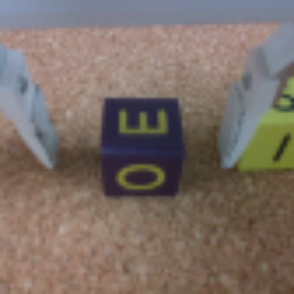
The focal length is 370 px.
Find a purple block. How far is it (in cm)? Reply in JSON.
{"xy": [141, 148], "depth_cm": 15.5}
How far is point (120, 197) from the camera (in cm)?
17.7
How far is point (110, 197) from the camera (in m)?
0.177
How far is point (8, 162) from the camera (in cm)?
18.7
